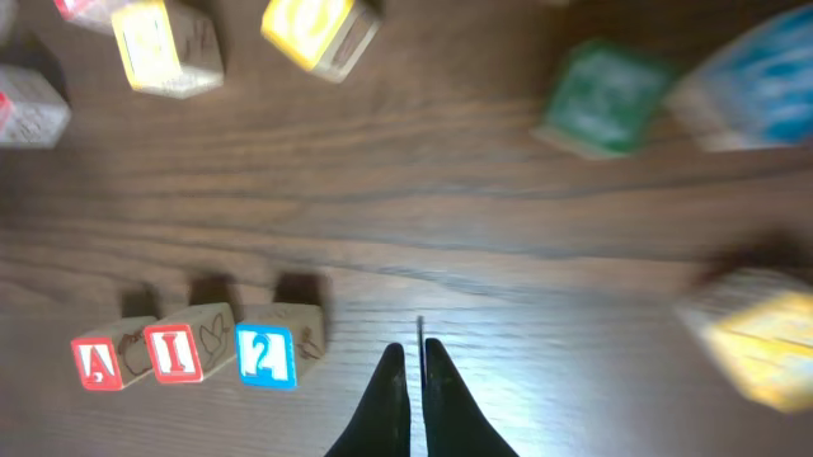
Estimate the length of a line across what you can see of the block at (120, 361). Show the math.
Real size: about 3.6 cm
Edge pixels: (111, 324), (127, 386)
Size in pixels = sqrt((127 - 111)^2 + (386 - 324)^2) = 64 px
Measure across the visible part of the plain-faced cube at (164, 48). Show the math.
Real size: about 4.2 cm
Edge pixels: (123, 60), (215, 35)
Size in pixels = sqrt((215 - 123)^2 + (60 - 35)^2) = 95 px
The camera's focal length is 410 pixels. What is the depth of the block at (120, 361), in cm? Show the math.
Distance from the camera = focal length * real size / size in pixels = 410 * 3.6 / 64 = 23.1 cm
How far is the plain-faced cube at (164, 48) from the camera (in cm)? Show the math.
Distance from the camera = focal length * real size / size in pixels = 410 * 4.2 / 95 = 18.1 cm
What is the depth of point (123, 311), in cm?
25.1
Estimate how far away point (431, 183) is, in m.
0.185
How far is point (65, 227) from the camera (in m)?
0.253
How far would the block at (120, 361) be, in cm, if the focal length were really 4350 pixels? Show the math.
Distance from the camera = focal length * real size / size in pixels = 4350 * 3.6 / 64 = 244.7 cm
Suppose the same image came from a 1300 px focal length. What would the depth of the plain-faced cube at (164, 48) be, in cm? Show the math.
Distance from the camera = focal length * real size / size in pixels = 1300 * 4.2 / 95 = 57.5 cm
